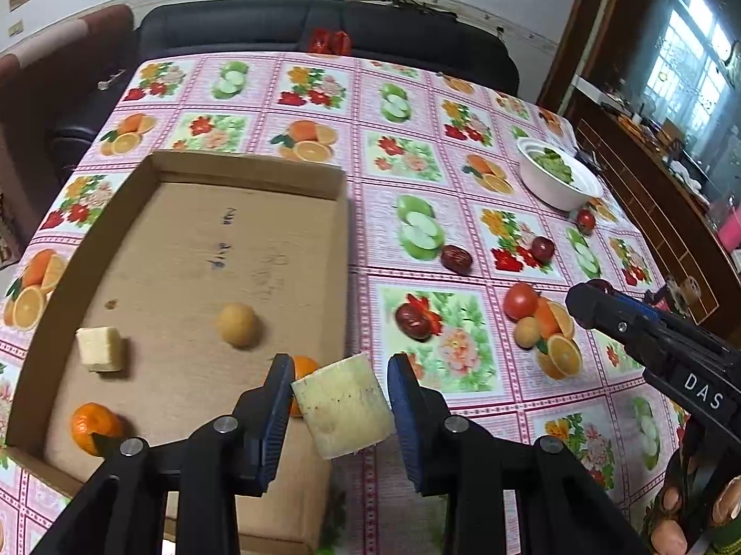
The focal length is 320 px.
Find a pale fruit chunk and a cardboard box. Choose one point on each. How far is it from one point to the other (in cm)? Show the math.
Pale fruit chunk: pixel (343, 403), depth ≈ 10.1 cm
Cardboard box: pixel (197, 232), depth ≈ 26.2 cm
Gap across the image ≈ 15.0 cm
Depth gap = 26.2 - 10.1 = 16.1 cm
Straight-line distance = √(gap across the image² + depth gap²) = √(15.0² + 16.1²) = 22.0 cm
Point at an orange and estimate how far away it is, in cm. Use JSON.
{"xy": [92, 417], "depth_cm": 13.3}
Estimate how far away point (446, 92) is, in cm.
46.1
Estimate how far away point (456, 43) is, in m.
1.135
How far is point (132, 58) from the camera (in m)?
1.022
